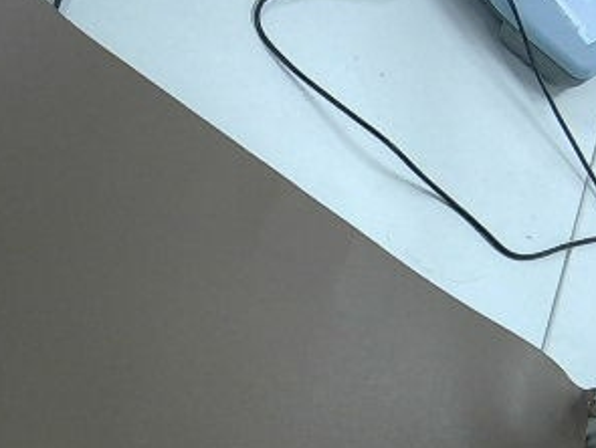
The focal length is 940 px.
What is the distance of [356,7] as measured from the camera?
2.087ft

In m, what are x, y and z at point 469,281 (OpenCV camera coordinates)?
(0.104, 0.035, 0.568)

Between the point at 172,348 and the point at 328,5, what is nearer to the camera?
the point at 172,348

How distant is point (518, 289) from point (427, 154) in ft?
0.34

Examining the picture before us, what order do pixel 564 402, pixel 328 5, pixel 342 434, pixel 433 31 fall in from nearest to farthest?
pixel 342 434 < pixel 564 402 < pixel 328 5 < pixel 433 31

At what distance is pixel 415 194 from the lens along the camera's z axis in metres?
0.58

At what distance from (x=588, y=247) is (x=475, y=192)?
0.09m

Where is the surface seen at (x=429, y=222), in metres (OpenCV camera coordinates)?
(0.080, 0.000, 0.575)

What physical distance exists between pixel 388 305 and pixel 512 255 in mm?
235

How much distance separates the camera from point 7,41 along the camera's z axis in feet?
1.16

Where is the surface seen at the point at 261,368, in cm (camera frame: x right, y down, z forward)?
(-1.3, 5.3, 34.0)

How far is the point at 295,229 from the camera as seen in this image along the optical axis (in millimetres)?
379

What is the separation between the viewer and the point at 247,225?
0.37 m

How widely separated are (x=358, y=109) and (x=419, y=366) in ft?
0.82

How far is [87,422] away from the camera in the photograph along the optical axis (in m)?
0.30

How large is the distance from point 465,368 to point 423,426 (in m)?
0.04

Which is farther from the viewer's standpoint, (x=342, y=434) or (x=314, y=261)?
(x=314, y=261)

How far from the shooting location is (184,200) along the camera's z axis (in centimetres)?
35.9

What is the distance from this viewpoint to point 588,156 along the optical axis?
0.69 meters

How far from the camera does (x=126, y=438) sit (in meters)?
0.30

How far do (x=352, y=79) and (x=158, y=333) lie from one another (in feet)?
1.03

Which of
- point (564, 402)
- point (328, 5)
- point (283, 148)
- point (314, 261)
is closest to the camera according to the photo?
point (314, 261)

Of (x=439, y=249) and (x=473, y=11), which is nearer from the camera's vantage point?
(x=439, y=249)
